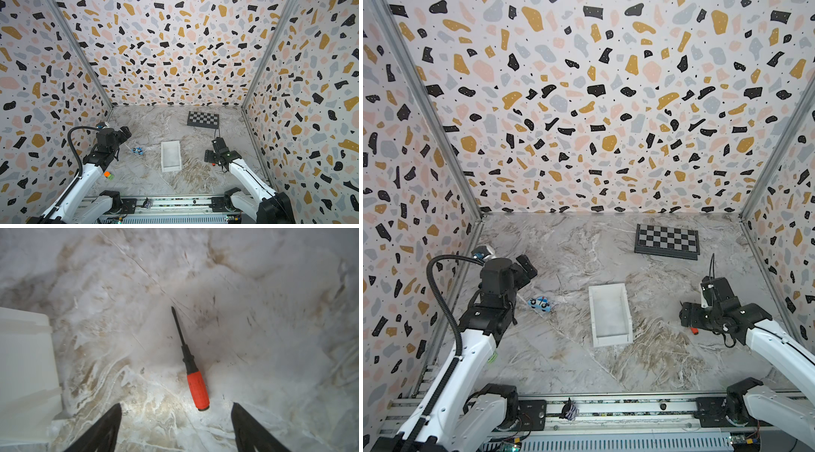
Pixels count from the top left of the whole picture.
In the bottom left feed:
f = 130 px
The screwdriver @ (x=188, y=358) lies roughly 68 millimetres from the fingertips.
